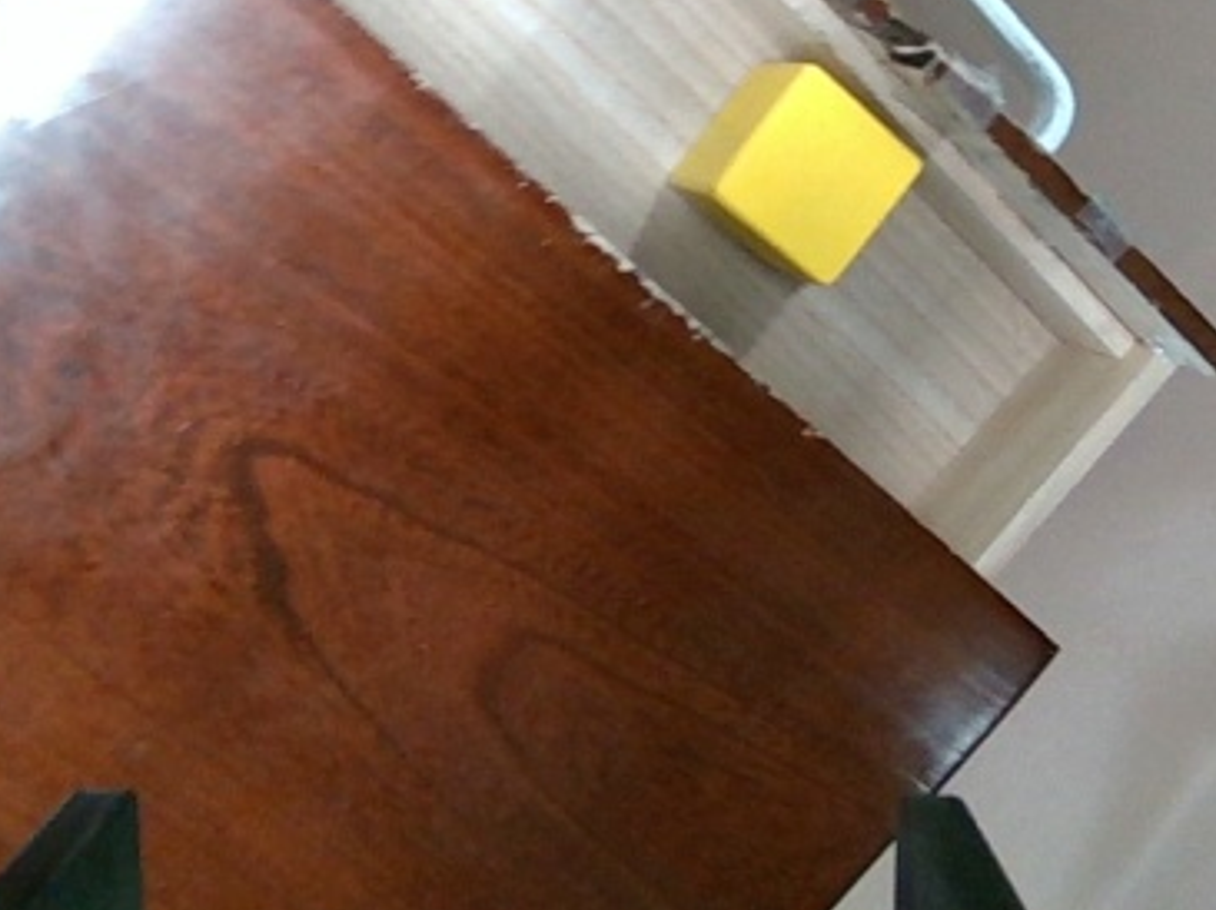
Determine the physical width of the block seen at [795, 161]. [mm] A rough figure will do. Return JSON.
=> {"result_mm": 60}
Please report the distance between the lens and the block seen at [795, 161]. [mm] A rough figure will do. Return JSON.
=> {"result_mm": 380}
